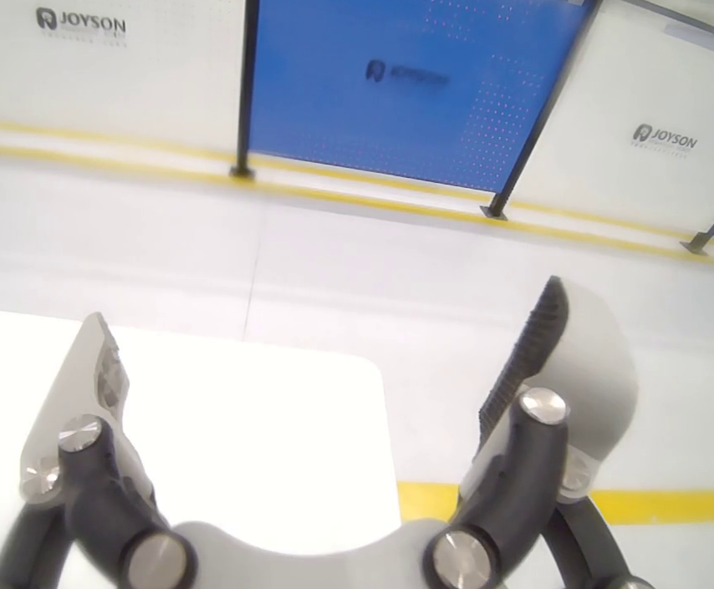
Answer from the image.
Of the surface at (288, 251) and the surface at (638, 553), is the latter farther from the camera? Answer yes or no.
No.
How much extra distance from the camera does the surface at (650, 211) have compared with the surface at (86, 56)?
by 2.8 feet
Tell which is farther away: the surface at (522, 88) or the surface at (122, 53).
The surface at (522, 88) is deeper.
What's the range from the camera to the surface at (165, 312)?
Depth: 4.3 feet.
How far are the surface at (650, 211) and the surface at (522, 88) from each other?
4.0 feet or so.
